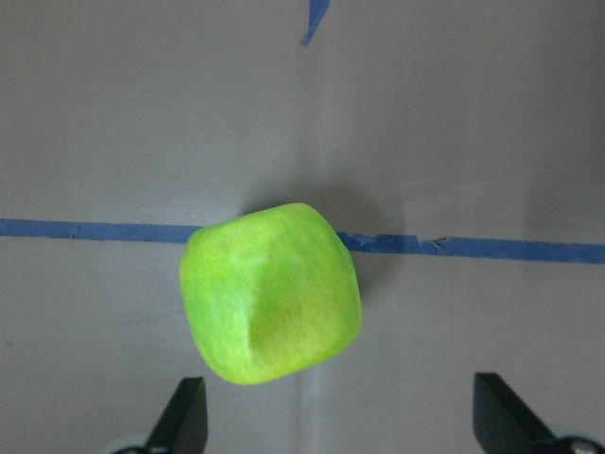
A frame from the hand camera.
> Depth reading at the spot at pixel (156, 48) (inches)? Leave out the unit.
9.0
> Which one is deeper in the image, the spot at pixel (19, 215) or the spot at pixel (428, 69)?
spot at pixel (19, 215)
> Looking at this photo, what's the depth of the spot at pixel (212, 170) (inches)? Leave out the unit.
9.3
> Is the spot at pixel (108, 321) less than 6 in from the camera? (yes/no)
No
